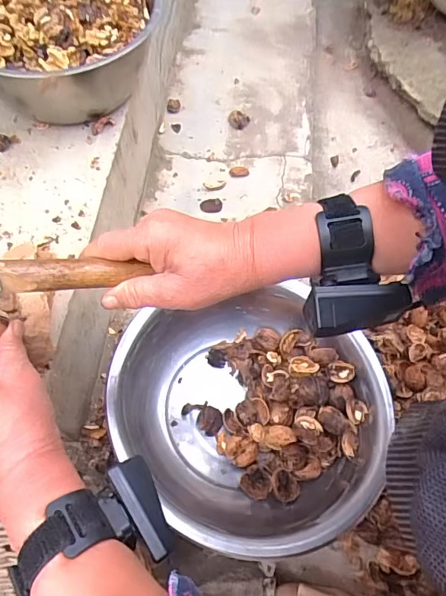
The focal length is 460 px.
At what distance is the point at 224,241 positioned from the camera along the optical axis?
12.80 inches

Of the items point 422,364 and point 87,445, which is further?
point 422,364

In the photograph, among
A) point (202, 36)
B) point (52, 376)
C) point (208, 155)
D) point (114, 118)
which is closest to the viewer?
point (52, 376)

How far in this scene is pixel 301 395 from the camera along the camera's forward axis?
535mm

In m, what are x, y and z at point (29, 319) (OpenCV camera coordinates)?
(-0.168, 0.019, 0.387)

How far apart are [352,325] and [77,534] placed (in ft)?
0.728

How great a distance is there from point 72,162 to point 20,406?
0.334 metres

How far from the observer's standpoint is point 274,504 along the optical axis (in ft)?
1.665

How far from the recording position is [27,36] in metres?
0.481

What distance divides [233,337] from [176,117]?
41.4 centimetres

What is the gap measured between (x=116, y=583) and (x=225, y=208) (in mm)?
548

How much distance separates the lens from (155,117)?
0.744 meters

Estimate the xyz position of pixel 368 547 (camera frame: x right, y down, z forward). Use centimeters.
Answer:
(18.2, 31.2, 58.6)

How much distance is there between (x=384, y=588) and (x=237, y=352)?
0.331 meters

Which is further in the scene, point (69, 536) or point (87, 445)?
point (87, 445)

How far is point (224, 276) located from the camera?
324mm

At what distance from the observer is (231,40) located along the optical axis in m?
0.902

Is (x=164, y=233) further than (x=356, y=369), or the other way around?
(x=356, y=369)

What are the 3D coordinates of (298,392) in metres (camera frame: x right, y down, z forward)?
(0.089, 0.111, 0.545)

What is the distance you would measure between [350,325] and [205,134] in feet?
1.811

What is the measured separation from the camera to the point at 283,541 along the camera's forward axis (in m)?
0.433

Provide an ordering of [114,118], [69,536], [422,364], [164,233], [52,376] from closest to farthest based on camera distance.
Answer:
[69,536]
[164,233]
[52,376]
[114,118]
[422,364]

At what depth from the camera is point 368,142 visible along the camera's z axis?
34.62 inches
